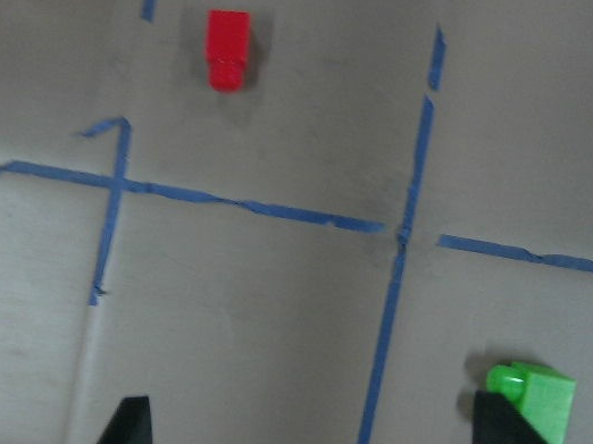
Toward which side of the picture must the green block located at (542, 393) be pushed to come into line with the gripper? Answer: left
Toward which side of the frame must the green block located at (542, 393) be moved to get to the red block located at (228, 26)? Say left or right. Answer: left
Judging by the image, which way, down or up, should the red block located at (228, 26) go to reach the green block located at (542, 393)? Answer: down
